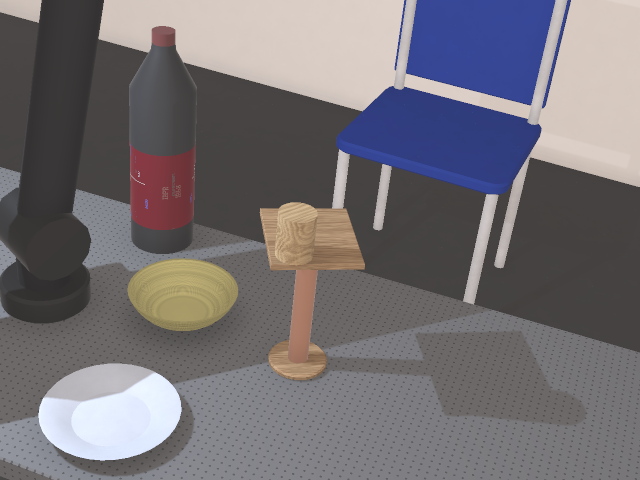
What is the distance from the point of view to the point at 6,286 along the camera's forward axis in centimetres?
118.6

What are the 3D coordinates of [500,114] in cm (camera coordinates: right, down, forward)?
(48.2, -33.5, 255.7)

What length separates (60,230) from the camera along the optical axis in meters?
1.13

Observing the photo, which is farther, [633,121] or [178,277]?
[633,121]

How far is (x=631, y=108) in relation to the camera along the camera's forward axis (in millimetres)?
3164

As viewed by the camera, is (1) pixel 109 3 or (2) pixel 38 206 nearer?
(2) pixel 38 206

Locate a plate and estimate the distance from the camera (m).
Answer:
(110, 411), 1.063 m

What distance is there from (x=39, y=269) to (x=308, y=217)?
14.05 inches

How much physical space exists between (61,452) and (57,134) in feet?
1.16

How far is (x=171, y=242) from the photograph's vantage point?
133.3cm

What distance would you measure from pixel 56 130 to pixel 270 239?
0.28 m

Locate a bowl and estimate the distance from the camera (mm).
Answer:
(182, 293), 1258 mm

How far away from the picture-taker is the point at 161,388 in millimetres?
1087

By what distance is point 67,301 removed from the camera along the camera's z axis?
1.18 metres

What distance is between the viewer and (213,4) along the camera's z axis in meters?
3.63

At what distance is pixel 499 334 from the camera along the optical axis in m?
1.26

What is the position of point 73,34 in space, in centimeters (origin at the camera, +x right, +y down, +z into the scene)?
(-26.8, -22.3, 103.9)

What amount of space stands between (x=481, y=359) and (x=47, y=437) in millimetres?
534

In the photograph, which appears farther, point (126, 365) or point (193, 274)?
point (193, 274)
